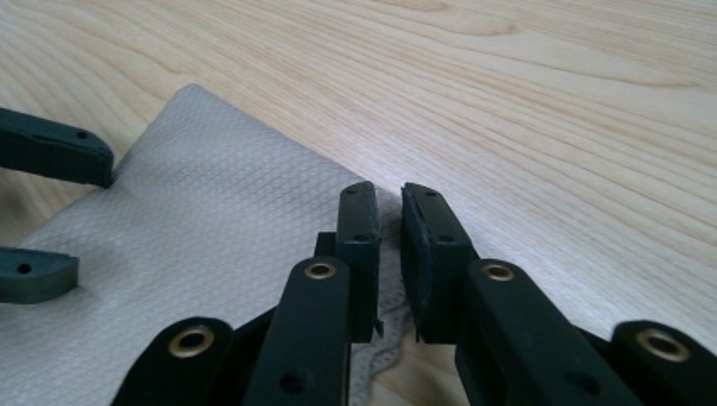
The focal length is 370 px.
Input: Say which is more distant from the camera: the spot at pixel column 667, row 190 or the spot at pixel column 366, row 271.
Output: spot at pixel column 667, row 190
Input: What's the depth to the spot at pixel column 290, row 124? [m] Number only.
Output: 0.147
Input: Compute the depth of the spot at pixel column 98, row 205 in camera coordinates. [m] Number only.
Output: 0.138
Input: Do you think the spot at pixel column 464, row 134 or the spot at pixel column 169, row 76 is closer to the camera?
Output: spot at pixel column 464, row 134
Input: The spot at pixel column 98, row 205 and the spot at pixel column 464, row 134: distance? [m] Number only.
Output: 0.138
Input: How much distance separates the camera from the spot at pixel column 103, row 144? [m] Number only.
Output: 0.134
